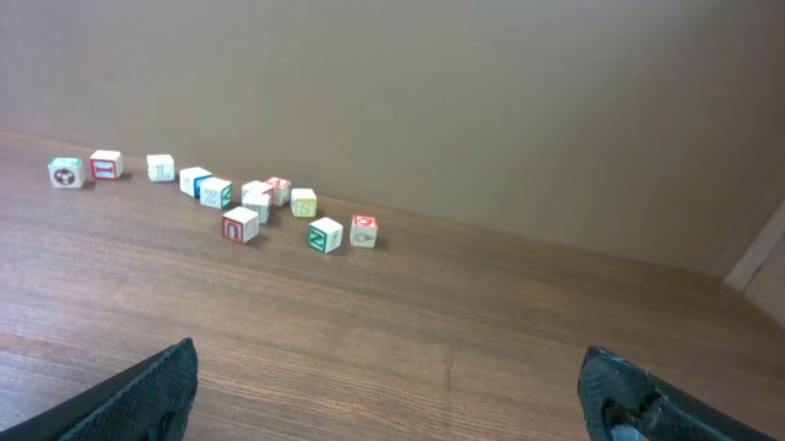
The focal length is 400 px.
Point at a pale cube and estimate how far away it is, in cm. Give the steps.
Pixel: (241, 218)
Endpoints: (222, 225), (258, 225)
Size in pixels = 258 - 222 = 36 px
True size: about 3.9 cm
Distance from the camera = focal length * true size / size in pixels = 400 * 3.9 / 36 = 43.3 cm
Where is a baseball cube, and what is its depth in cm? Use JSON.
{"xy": [66, 167], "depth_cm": 49.1}
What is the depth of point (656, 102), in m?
0.536
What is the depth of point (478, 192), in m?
0.612
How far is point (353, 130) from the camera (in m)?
0.585
